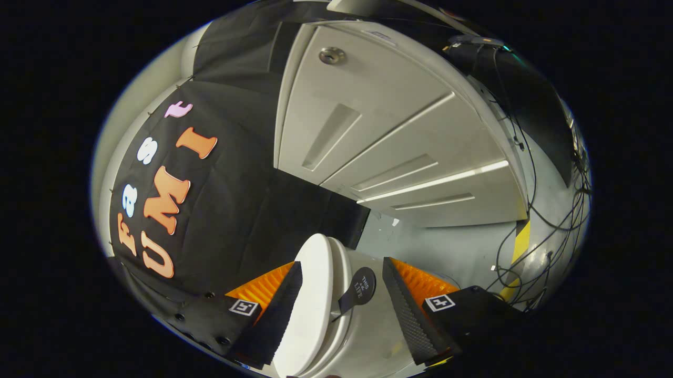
Could you tell me how far apart point (273, 147) and point (326, 228) really are? (Unit: cm)
67.6
Could you tell me how far apart point (374, 238) and point (356, 232) really are? (Unit: cm)
28.1
Could you tell me how far apart point (328, 91) and point (285, 249) really are? (Unit: cm)
97.5
